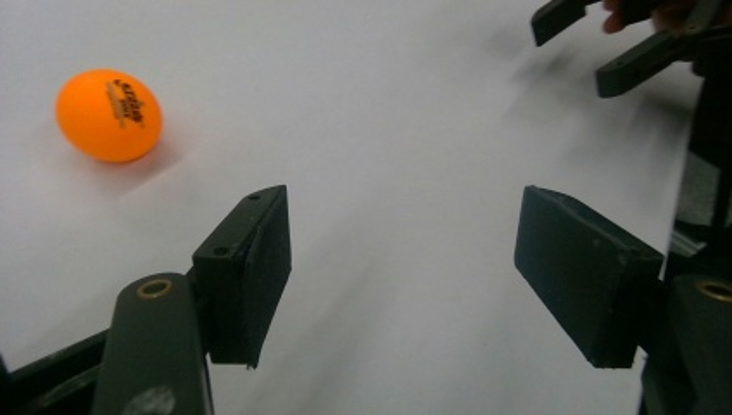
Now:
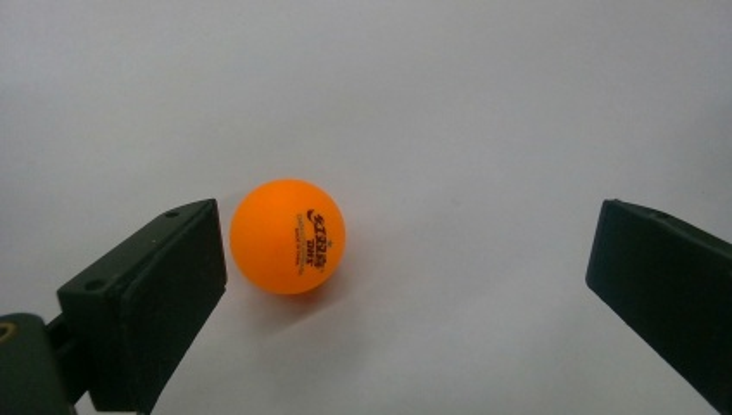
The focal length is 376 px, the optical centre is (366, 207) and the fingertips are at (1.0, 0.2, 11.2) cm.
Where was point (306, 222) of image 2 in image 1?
[115, 87]
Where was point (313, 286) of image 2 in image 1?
[141, 153]
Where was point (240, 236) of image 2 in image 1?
[63, 112]
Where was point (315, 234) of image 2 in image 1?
[125, 95]
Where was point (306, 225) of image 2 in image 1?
[116, 89]
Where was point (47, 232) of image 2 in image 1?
out of view
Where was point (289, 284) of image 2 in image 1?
[117, 151]
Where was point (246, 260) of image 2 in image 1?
[73, 132]
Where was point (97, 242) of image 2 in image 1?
out of view
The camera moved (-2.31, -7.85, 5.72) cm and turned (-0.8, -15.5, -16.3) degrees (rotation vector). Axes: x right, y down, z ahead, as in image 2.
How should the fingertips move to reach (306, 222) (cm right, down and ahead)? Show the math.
Match in image 1: (115, 87)
Lens distortion: small
Without the rotation = (115, 87) rotated by (0.8, 15.5, 16.3) degrees = (278, 50)
Shift in y = 50 - 222 = -172 px
Pixels from centre = 50 - 207 = -157 px
Depth = (focal length * move down - pixels from centre * move ahead) / shift = (376 * (-7.85) - (-157) * 5.72) / (-172) = (-2951.6 - (-898.04)) / (-172) = -2053.56 / (-172) = 11.9 cm
Right of the camera = (x - centre x) * depth / focal length = (306 - 366) * 11.9 / 376 = -1.9 cm
Down from the camera = (y - centre y) * depth / focal length = (222 - 207) * 11.9 / 376 = 0.5 cm
From the fingertips = (right, down, depth) - fingertips = (-1.9, 0.5, 11.9) - (1.0, 0.2, 11.2) = (-2.9, 0.3, 0.7) cm
Between the fingers? maybe
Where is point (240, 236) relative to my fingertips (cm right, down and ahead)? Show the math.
Match in image 1: (63, 112)
Lens distortion: small
Without the rotation = (63, 112) rotated by (0.8, 15.5, 16.3) degrees = (233, 64)
Shift in y = 64 - 236 = -172 px
Pixels from centre = 64 - 207 = -143 px
Depth = (focal length * move down - pixels from centre * move ahead) / shift = (376 * (-7.85) - (-143) * 5.72) / (-172) = (-2951.6 - (-817.96)) / (-172) = -2133.64 / (-172) = 12.4 cm
Right of the camera = (x - centre x) * depth / focal length = (240 - 366) * 12.4 / 376 = -4.2 cm
Down from the camera = (y - centre y) * depth / focal length = (236 - 207) * 12.4 / 376 = 1.0 cm
From the fingertips = (right, down, depth) - fingertips = (-4.2, 1.0, 12.4) - (1.0, 0.2, 11.2) = (-5.2, 0.8, 1.2) cm
Between the fingers? no
